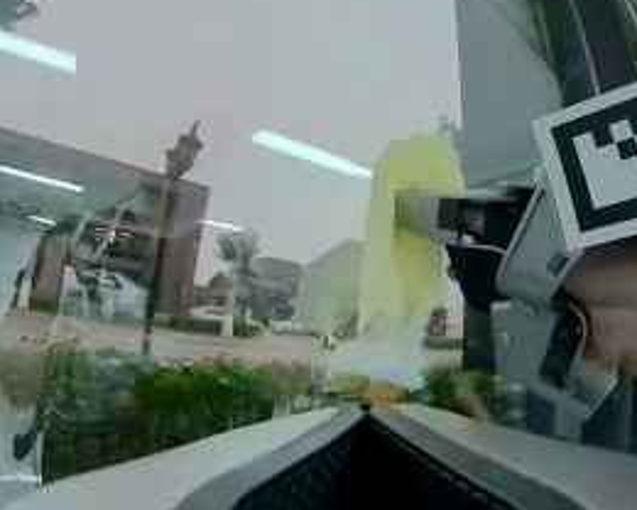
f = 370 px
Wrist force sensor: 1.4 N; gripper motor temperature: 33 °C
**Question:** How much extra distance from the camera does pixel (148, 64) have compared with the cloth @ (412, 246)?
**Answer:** 223 mm

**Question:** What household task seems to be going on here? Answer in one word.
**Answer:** Cleaning

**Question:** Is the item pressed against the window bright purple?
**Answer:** No, it is yellow.

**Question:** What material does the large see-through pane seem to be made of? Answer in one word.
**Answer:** Glass

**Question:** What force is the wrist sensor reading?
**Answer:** The wrist force sensor reads 1.4 N.

